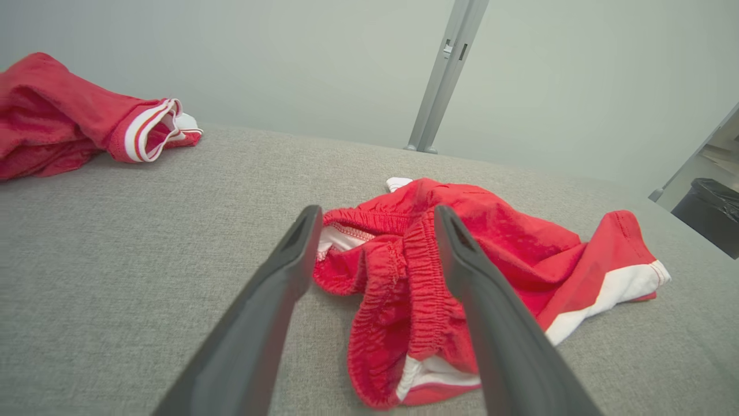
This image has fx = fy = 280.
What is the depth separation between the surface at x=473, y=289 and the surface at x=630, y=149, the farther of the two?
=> 81.2 centimetres
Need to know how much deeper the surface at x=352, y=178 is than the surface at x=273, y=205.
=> 6.5 centimetres
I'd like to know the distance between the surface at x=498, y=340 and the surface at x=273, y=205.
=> 22.5 centimetres
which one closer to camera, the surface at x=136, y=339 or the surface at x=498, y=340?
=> the surface at x=498, y=340
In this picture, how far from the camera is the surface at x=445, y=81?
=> 67.8 centimetres
